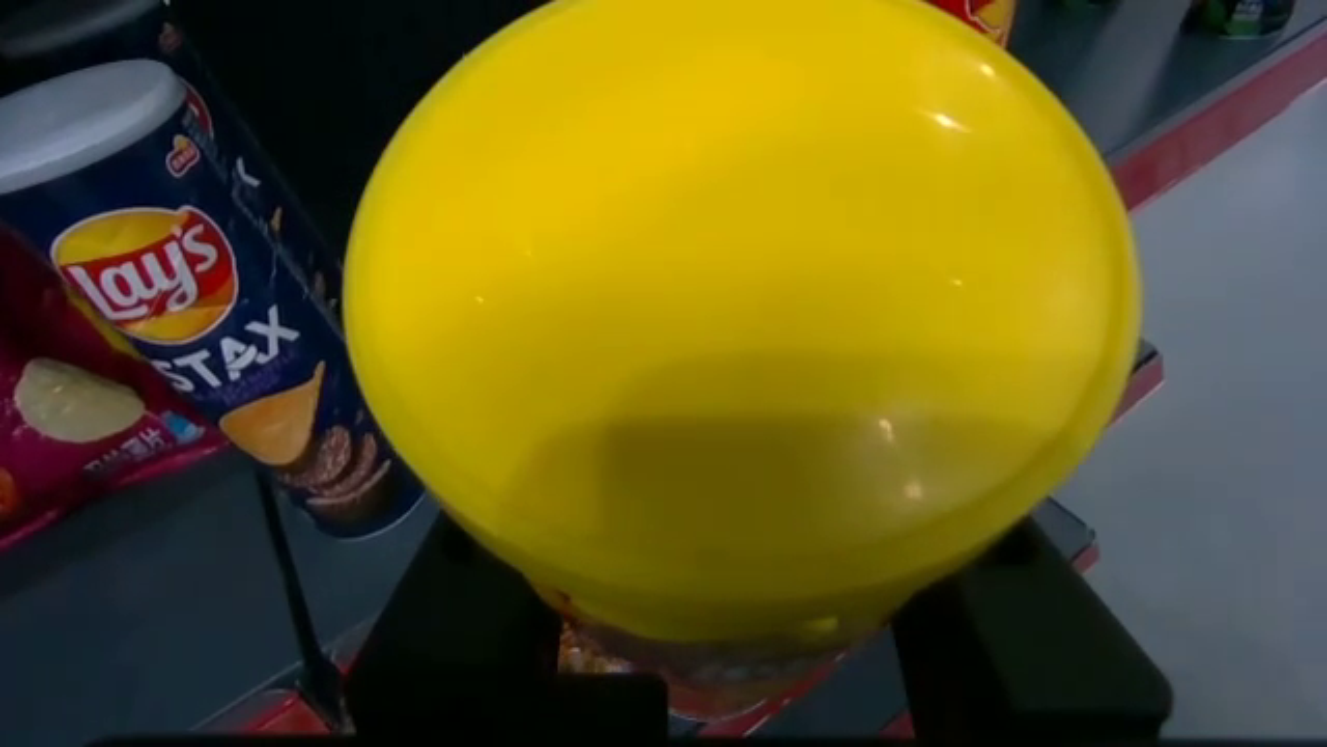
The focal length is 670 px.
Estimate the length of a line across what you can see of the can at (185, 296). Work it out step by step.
Actual size: about 20.0 cm
Edges: (46, 81), (340, 535)
Apparent size = sqrt((340 - 46)^2 + (535 - 81)^2) = 541 px
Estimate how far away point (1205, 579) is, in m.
1.16
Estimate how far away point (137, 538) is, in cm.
35.4
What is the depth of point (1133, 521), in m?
1.23
